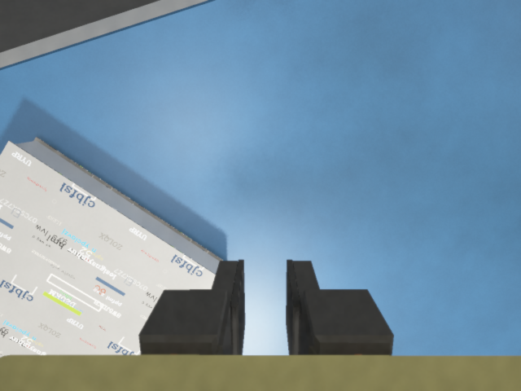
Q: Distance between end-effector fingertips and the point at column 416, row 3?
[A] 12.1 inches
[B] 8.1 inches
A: [B] 8.1 inches
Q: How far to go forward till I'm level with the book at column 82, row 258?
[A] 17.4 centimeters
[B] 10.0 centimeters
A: [B] 10.0 centimeters
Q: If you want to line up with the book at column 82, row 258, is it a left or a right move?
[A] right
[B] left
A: [B] left
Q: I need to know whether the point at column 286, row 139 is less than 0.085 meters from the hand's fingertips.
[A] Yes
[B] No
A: [B] No
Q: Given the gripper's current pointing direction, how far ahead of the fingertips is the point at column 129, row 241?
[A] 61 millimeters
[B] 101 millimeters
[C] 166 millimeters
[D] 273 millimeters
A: [B] 101 millimeters
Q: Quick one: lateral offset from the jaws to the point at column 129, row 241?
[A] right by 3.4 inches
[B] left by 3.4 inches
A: [B] left by 3.4 inches
